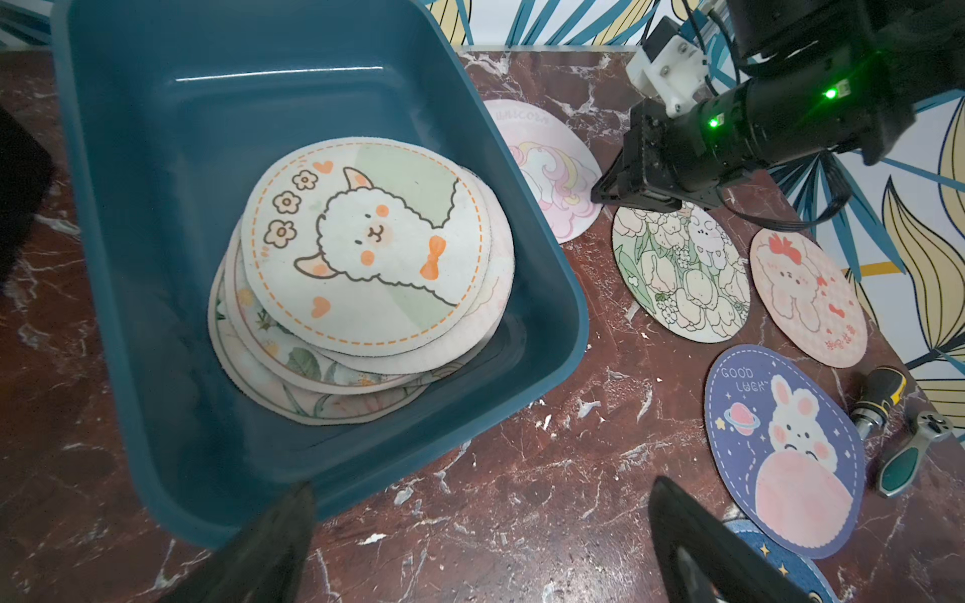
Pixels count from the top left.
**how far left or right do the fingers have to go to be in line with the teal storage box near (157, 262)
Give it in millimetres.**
I'd say 196mm left.

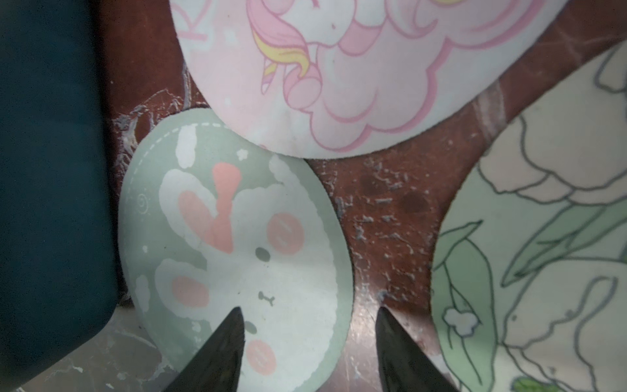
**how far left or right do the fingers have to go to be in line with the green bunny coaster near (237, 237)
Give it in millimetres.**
I'd say 42mm left.

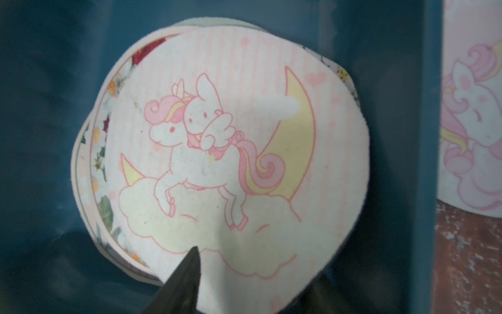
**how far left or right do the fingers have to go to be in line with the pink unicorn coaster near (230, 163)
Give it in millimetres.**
I'd say 12mm left.

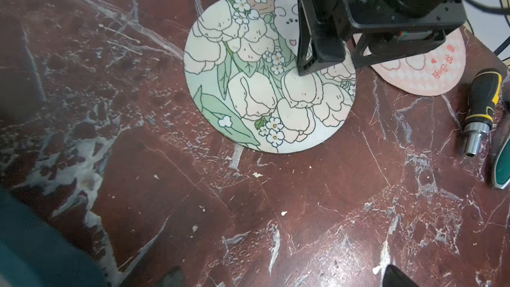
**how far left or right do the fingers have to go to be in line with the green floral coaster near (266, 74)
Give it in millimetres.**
I'd say 17mm left.

